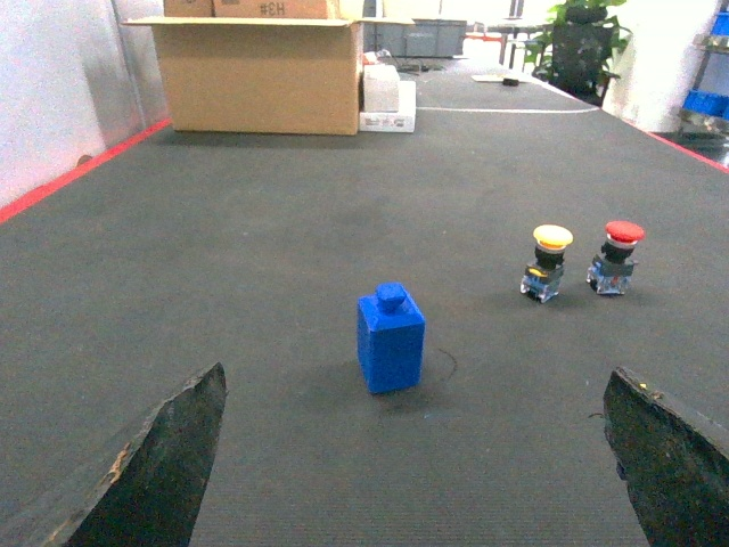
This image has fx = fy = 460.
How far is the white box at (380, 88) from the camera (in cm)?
109.1
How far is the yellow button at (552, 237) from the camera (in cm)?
47.2
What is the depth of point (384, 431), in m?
0.356
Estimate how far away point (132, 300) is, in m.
0.509
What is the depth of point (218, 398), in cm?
9.8
